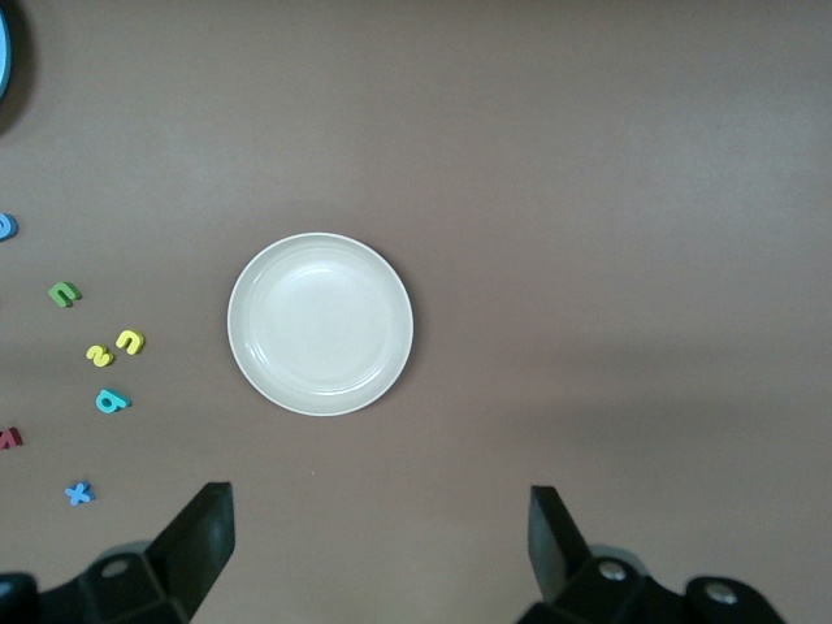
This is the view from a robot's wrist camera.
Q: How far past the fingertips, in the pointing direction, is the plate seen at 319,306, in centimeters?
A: Something like 39.5 cm.
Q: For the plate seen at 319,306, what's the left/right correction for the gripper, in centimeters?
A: Should be 9.5 cm left.
